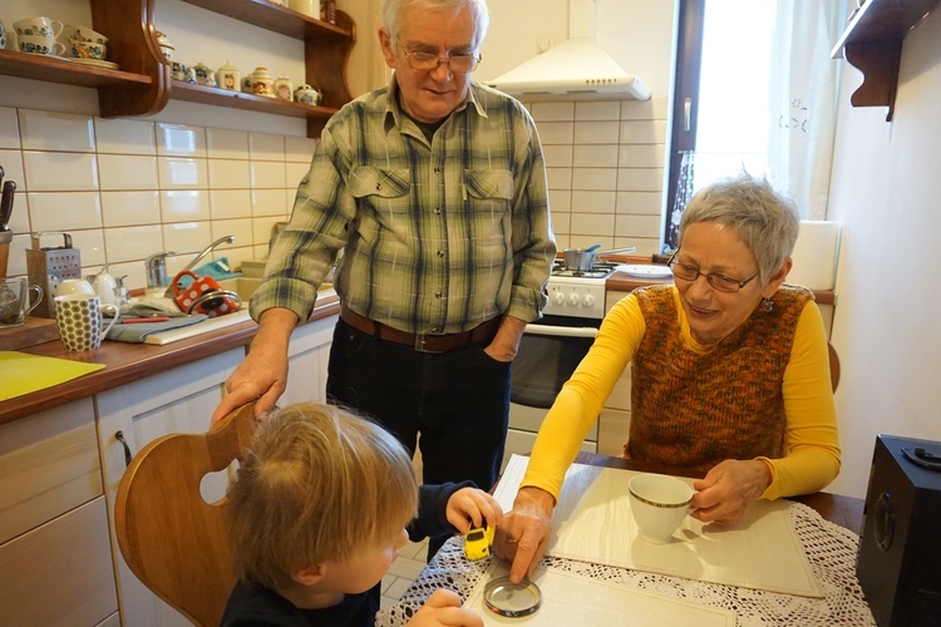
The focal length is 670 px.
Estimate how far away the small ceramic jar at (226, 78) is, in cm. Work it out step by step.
Endpoints: (228, 61), (228, 90)
Actual size ≈ 9.5 cm
Size in the image = 90 - 61 = 29 px
Distance from the camera = focal length * actual size / size in the image = 670 * 9.5 / 29 = 219.5 cm
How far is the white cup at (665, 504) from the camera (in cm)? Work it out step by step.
Endpoints: (661, 474), (661, 543)
Actual size ≈ 9.1 cm
Size in the image = 543 - 474 = 69 px
Distance from the camera = focal length * actual size / size in the image = 670 * 9.1 / 69 = 88.4 cm
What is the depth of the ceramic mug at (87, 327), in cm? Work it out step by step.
Endpoints: (55, 315), (119, 315)
Actual size ≈ 14.2 cm
Size in the image = 119 - 55 = 64 px
Distance from the camera = focal length * actual size / size in the image = 670 * 14.2 / 64 = 148.7 cm
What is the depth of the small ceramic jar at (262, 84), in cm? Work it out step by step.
Endpoints: (262, 67), (262, 96)
Actual size ≈ 10.2 cm
Size in the image = 96 - 67 = 29 px
Distance from the camera = focal length * actual size / size in the image = 670 * 10.2 / 29 = 235.7 cm
